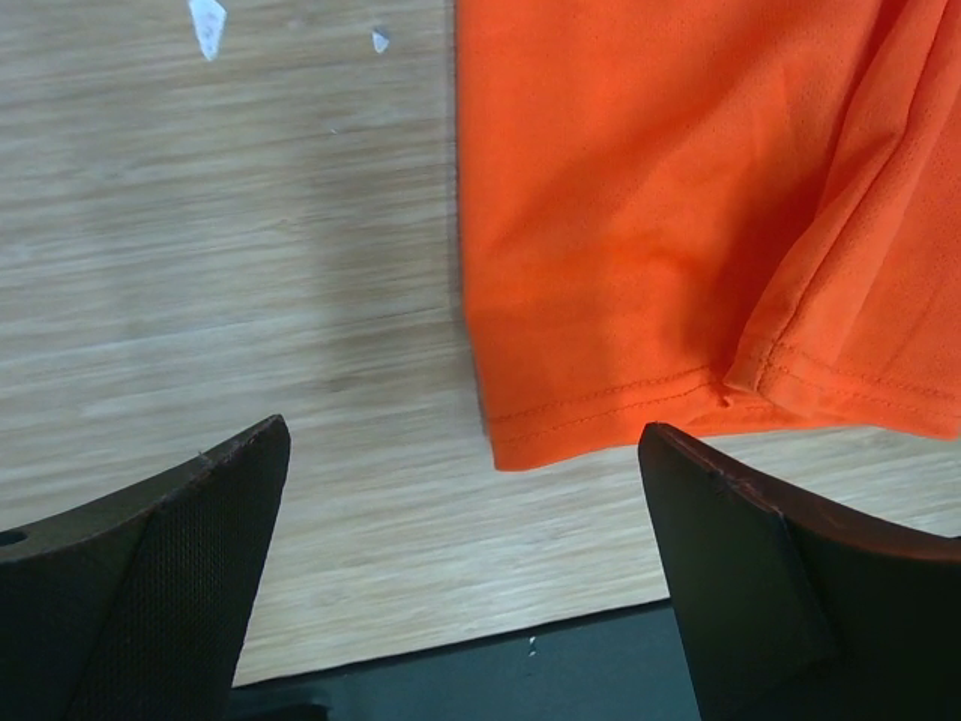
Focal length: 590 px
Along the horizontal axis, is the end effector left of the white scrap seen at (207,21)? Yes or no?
No.
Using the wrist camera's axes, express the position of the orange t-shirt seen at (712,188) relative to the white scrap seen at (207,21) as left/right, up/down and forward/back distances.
Right by 14.7cm; down by 4.0cm; forward by 2.2cm.
